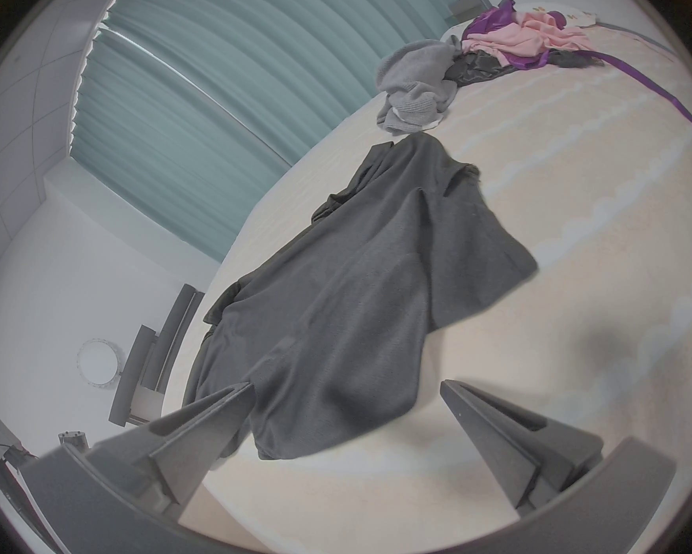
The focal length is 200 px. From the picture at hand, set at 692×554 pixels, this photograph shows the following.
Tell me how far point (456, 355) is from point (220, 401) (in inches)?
4.54

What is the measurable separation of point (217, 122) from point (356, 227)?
1.765 m

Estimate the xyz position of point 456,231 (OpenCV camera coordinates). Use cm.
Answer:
(8.1, -3.3, 13.7)

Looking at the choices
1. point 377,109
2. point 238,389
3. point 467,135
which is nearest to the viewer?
point 238,389

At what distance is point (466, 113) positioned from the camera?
8.49 inches

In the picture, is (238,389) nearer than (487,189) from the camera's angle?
Yes

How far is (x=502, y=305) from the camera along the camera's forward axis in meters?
0.093

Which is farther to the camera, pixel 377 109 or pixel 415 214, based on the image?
pixel 377 109

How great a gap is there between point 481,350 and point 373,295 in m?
0.073

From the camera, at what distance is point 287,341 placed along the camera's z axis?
18.7 centimetres

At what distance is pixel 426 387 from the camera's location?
0.098 metres

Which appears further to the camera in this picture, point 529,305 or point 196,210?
point 196,210

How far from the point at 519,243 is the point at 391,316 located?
9.4 cm

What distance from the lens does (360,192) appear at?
0.773 feet

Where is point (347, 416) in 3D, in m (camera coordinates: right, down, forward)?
(0.002, 0.086, 0.110)

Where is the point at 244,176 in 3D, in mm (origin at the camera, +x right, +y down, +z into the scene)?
(-871, -874, 1548)

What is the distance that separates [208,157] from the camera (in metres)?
1.374

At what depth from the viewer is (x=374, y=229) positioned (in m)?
0.188

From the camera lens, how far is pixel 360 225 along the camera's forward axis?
0.218m

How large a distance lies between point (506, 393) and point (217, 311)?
0.482 metres

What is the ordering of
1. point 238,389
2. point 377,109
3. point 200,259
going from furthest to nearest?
point 200,259, point 377,109, point 238,389

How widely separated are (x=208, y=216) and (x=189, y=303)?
0.991 metres

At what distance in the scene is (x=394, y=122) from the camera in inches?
11.25
